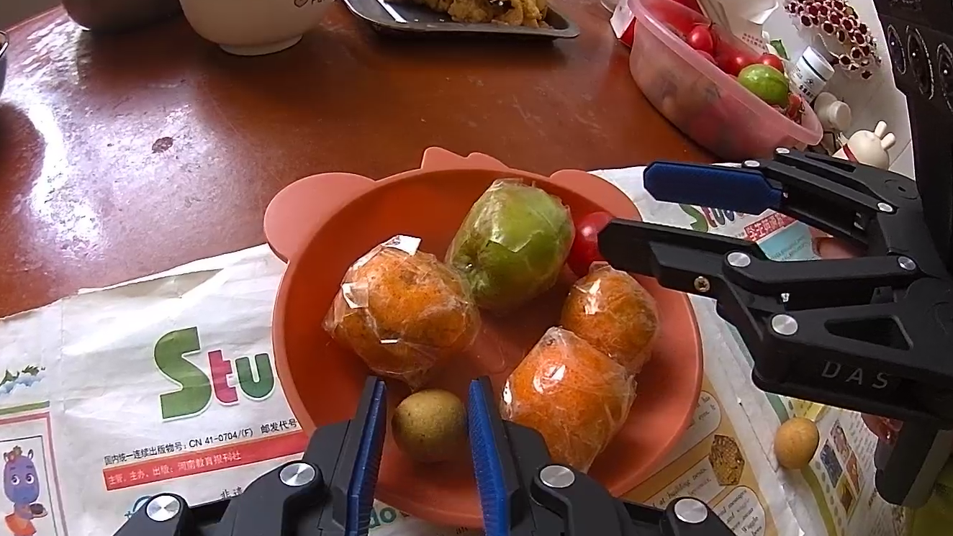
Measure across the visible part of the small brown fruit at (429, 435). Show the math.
Real span: about 2.2 cm
Edge pixels: (427, 389), (431, 463)
Span in pixels = sqrt((431 - 427)^2 + (463 - 389)^2) = 74 px
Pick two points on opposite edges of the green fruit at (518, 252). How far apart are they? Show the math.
Real span: about 3.8 cm
Edge pixels: (462, 223), (558, 274)
Span in pixels = sqrt((558 - 462)^2 + (274 - 223)^2) = 109 px
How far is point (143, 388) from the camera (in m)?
0.125
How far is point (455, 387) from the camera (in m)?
0.149
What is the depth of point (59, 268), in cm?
14.5
